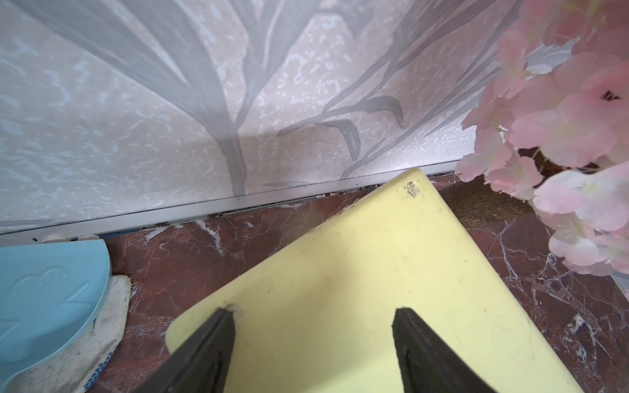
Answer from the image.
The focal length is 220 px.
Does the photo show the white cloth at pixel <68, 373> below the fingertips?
yes

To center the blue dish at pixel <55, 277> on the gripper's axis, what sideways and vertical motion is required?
310 mm to the left / 114 mm down

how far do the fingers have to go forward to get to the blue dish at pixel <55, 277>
approx. 132 mm

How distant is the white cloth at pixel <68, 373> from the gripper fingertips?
approx. 327 mm

